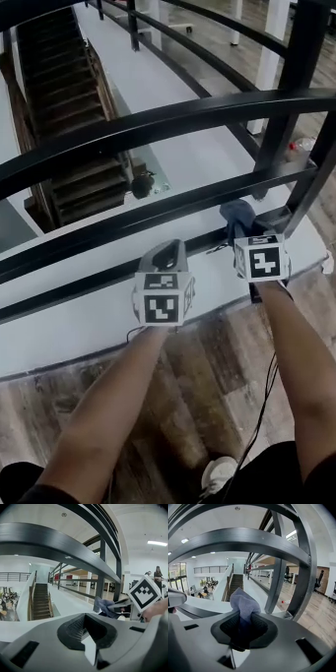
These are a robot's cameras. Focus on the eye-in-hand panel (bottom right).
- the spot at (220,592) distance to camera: 104.8 in
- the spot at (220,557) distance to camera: 198.4 in
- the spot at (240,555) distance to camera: 211.6 in
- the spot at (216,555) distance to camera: 189.8 in
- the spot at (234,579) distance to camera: 204.7 in
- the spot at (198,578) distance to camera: 217.1 in
